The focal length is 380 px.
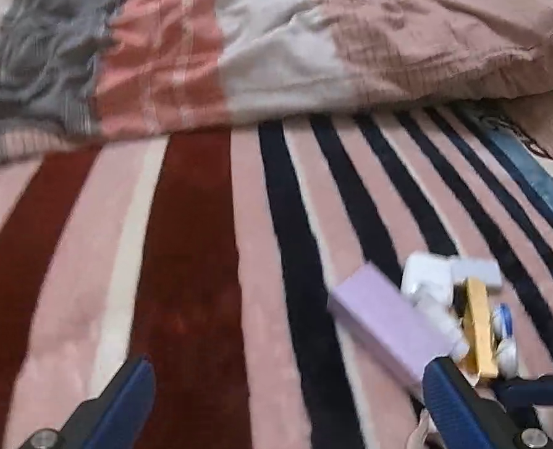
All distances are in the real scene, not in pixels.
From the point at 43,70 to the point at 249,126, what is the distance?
0.287 meters

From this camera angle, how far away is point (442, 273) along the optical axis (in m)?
0.281

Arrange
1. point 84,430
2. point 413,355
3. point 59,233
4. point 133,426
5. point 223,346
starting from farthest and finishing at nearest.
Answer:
1. point 59,233
2. point 223,346
3. point 413,355
4. point 133,426
5. point 84,430

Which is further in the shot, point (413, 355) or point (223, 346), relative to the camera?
point (223, 346)

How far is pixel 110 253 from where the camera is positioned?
28.2 cm

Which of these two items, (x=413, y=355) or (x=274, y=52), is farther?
(x=274, y=52)

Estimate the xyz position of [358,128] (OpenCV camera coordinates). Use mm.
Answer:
(110, -131, 498)

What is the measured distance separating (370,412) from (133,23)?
47.9 cm

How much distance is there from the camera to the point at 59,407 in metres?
0.181

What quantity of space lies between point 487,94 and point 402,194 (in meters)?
0.351

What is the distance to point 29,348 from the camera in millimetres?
208

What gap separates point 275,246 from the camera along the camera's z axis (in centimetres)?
30.7

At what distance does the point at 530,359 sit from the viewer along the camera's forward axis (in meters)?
0.236

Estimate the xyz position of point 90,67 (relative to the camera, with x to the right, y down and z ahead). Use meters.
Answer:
(-0.225, -0.195, 0.393)

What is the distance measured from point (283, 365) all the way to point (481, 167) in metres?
0.398

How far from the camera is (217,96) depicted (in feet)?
1.425

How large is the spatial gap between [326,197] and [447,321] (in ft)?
0.567

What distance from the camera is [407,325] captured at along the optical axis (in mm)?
227

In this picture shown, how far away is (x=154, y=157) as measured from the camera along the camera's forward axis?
0.394 meters

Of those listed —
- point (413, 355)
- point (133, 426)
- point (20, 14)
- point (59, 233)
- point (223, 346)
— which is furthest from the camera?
point (20, 14)

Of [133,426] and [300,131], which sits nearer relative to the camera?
[133,426]

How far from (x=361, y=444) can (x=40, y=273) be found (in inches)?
10.32

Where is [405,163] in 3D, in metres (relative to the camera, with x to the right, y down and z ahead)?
(0.154, -0.075, 0.437)
